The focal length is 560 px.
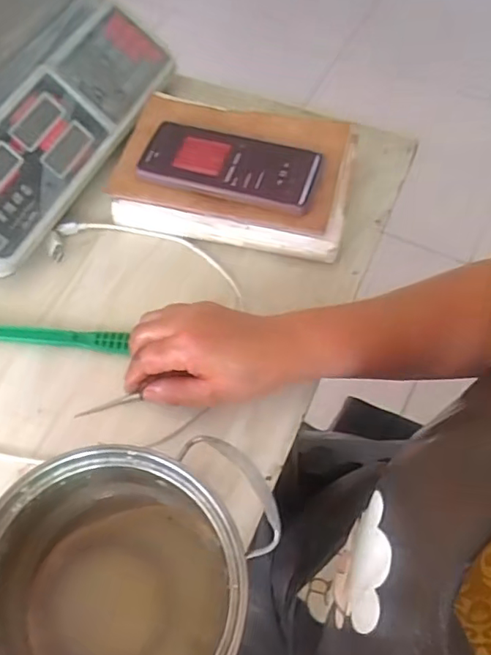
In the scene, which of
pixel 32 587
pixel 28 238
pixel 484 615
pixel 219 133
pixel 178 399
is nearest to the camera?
pixel 484 615

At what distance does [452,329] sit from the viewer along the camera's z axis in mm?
447

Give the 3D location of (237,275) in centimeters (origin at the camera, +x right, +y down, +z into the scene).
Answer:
(-1.1, -4.7, 54.3)

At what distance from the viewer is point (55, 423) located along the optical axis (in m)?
0.426

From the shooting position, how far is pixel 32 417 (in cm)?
42.7

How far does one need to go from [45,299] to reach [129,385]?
0.459 feet

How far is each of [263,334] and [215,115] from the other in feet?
0.918

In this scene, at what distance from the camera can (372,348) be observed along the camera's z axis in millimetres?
432

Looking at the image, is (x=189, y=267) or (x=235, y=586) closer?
(x=235, y=586)

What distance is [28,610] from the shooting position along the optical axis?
328 millimetres

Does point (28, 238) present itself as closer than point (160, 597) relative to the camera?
No

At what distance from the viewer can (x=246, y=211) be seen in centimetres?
51.1

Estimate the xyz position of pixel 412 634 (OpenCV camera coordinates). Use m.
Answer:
(0.081, 0.153, 0.276)

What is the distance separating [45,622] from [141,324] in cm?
21.9

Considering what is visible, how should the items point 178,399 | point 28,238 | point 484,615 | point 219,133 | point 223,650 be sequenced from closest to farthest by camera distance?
point 484,615
point 223,650
point 178,399
point 28,238
point 219,133

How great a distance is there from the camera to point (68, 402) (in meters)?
0.433

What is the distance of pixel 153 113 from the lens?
0.566 m

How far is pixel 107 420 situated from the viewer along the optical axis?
0.427 metres

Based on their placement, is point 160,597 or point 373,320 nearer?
point 160,597

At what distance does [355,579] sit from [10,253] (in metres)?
0.373

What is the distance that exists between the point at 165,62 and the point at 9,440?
0.428m

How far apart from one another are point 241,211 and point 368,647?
355mm

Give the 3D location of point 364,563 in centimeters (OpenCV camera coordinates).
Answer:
(6.8, 14.0, 32.6)
